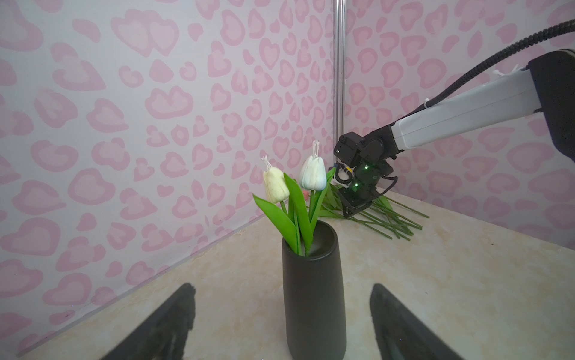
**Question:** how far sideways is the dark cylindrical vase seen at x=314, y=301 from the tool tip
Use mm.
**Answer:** 45 mm right

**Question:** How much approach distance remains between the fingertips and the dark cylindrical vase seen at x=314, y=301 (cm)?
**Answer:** about 9.6 cm

